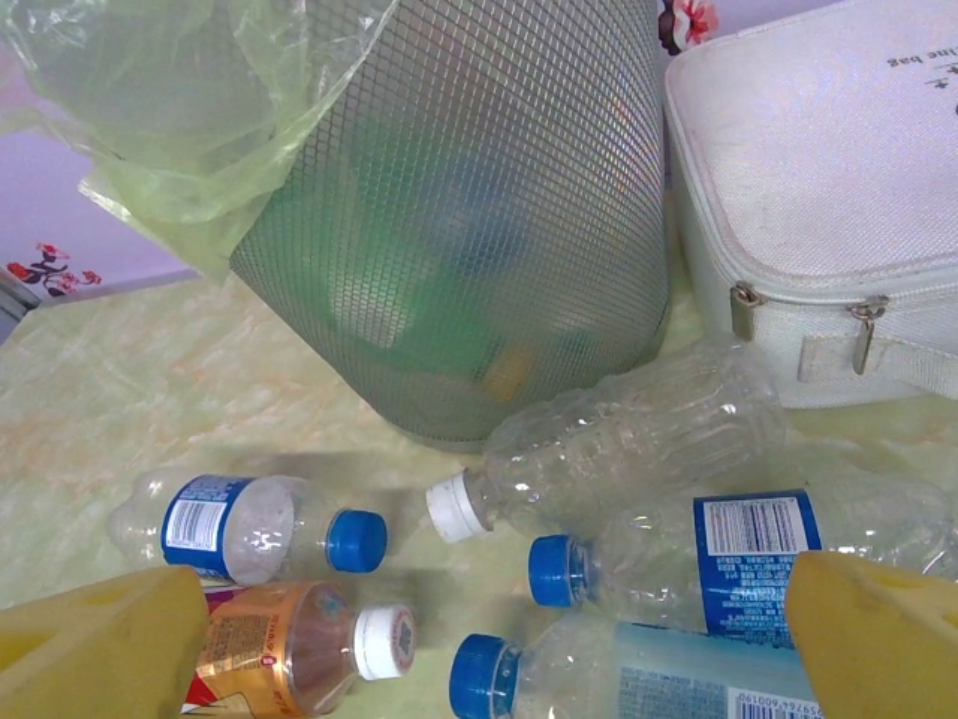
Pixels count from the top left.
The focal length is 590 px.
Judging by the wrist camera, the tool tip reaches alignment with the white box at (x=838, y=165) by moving up.
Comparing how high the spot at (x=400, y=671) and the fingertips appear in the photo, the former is lower.
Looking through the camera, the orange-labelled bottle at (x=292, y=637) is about 9.6 inches away.
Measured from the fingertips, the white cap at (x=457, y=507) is 7.1 inches away.
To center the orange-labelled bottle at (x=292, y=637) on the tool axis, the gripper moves 3.2 inches left and 5.4 inches down.
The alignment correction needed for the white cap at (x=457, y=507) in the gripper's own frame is 0.5 inches left and 4.0 inches down.
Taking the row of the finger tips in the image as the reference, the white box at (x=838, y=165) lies above it.
